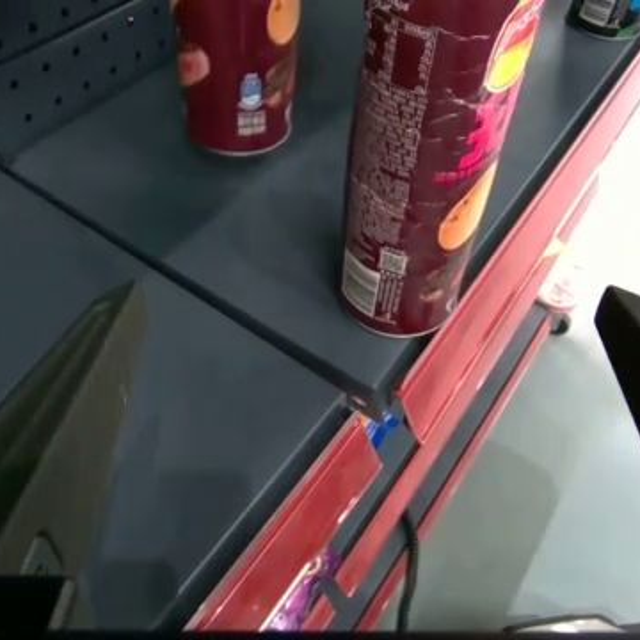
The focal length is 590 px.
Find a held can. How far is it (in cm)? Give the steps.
Position in the image: (233, 73)
Endpoints: (180, 78), (296, 78)
Apparent size = 296 - 180 = 116 px
Real size: about 6.2 cm
Distance = focal length * real size / apparent size = 590 * 6.2 / 116 = 31.5 cm
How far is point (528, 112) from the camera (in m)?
0.432
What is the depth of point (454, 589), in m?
1.062
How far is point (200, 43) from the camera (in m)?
0.292
